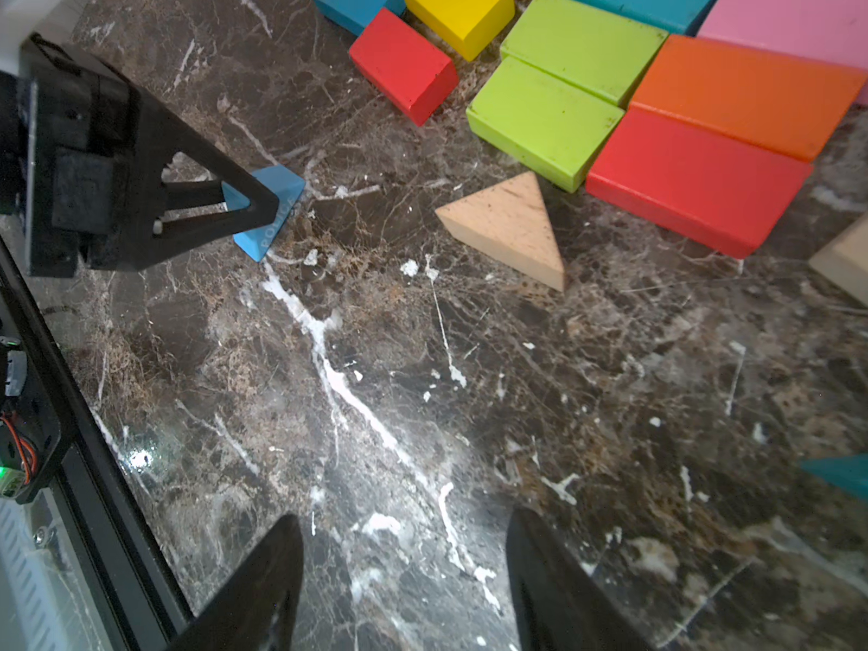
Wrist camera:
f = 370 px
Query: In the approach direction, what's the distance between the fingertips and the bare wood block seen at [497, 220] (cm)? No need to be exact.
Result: About 8 cm, forward only.
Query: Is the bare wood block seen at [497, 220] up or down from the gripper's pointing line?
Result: The gripper should go up.
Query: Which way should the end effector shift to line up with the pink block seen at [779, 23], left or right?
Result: Should be right.
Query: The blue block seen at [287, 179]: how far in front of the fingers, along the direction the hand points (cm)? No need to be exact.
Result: Approx. 17 cm.
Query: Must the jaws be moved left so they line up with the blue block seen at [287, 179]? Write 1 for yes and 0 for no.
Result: 1
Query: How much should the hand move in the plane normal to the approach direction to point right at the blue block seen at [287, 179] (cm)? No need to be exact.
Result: It's 8 cm to the left and 6 cm up.
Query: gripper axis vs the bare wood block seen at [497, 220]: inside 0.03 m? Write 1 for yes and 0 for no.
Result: 0
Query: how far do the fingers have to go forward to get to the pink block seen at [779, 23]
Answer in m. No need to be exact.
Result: About 0.09 m along the axis.
